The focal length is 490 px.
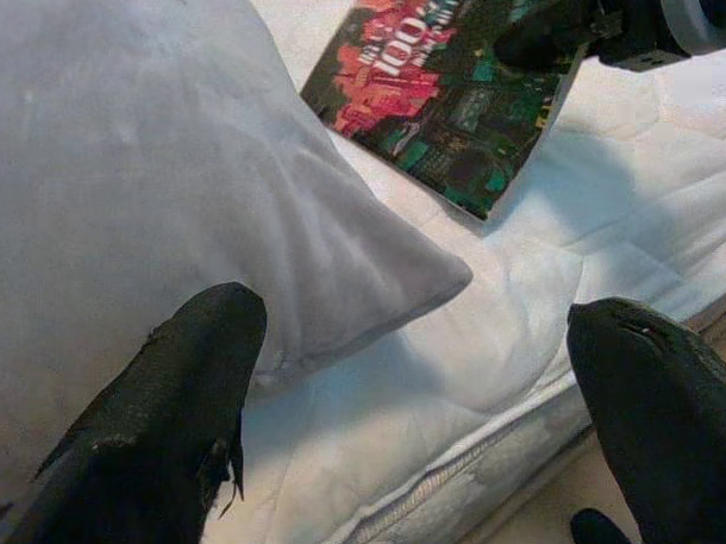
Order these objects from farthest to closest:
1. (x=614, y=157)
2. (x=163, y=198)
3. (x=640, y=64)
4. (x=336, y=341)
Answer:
(x=614, y=157) > (x=640, y=64) > (x=336, y=341) > (x=163, y=198)

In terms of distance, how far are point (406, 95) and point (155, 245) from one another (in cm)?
25.2

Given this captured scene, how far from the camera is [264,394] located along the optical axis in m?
0.197

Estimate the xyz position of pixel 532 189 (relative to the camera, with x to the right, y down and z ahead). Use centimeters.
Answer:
(12.0, -5.8, 34.1)

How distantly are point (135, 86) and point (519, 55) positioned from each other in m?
0.226

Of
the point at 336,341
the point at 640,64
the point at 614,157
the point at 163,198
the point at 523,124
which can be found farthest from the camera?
the point at 614,157

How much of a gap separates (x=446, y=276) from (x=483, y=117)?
0.569 ft

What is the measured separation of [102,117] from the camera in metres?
0.177

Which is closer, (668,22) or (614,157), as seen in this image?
(668,22)

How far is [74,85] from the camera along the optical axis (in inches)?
6.99

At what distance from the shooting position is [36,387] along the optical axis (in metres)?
0.157

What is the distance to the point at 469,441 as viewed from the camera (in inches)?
12.11

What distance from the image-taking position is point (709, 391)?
2.60 inches

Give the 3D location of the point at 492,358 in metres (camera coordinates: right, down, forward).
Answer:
(0.080, 0.054, 0.300)

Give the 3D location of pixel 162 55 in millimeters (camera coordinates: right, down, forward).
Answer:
(-82, -89, 201)

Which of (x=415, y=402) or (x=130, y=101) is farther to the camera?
(x=415, y=402)

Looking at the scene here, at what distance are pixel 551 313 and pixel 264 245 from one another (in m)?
0.213

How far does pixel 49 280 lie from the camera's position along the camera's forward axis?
15.9 centimetres

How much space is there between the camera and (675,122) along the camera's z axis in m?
0.382

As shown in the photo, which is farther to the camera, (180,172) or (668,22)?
(668,22)

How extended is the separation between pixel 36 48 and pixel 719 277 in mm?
436

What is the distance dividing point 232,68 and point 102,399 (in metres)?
0.187

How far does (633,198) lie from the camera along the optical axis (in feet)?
1.153
